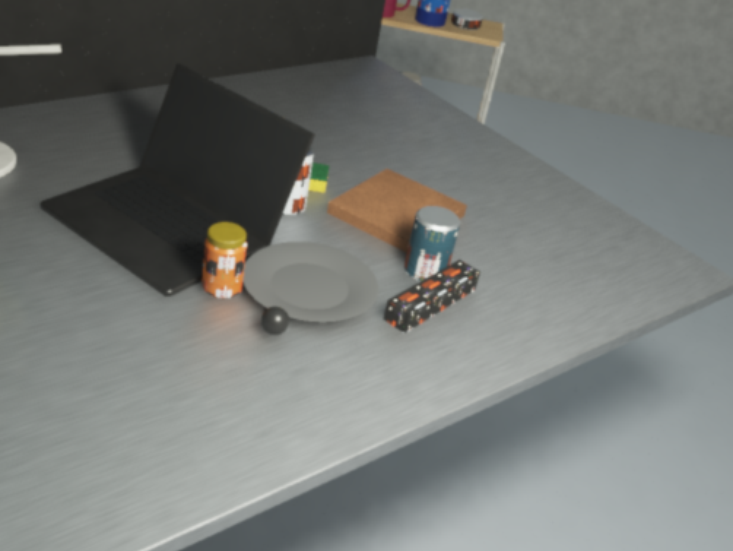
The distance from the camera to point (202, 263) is 1.44 m.
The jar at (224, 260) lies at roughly 1.34 m from the camera.
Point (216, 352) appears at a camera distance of 1.29 m.
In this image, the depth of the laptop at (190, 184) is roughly 1.60 m.
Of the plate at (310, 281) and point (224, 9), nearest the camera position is the plate at (310, 281).
